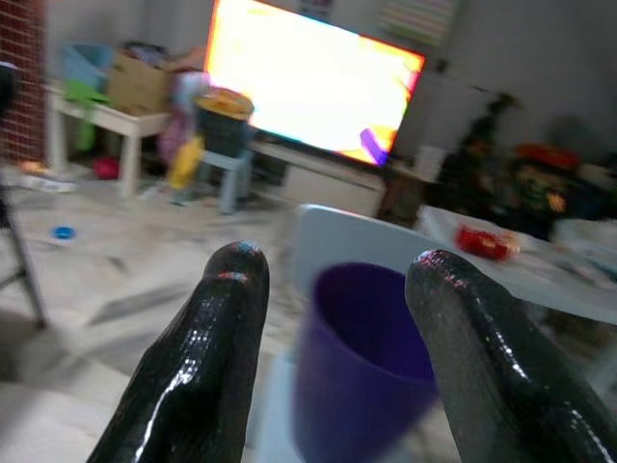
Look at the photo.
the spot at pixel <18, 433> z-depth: 85.8 cm
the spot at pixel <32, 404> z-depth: 90.9 cm
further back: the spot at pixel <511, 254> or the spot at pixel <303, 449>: the spot at pixel <511, 254>
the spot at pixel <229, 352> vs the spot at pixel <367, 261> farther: the spot at pixel <367, 261>
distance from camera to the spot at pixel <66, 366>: 101.2 cm
